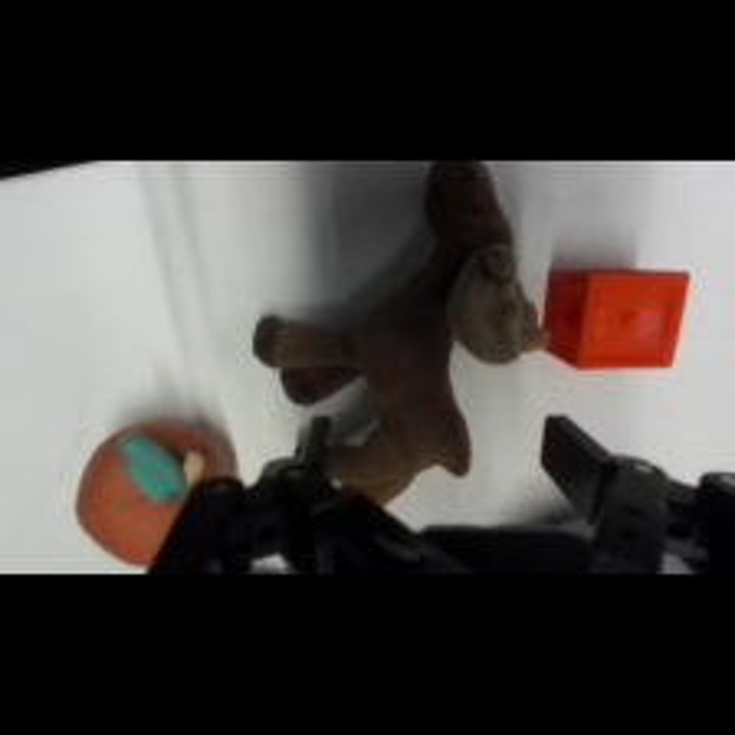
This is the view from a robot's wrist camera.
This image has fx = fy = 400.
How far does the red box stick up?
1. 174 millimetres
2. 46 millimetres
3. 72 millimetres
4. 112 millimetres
2

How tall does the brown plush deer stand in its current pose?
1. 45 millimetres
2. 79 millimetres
2

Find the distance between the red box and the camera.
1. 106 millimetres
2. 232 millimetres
2

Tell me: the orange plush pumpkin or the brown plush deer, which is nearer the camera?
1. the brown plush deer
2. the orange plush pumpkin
1

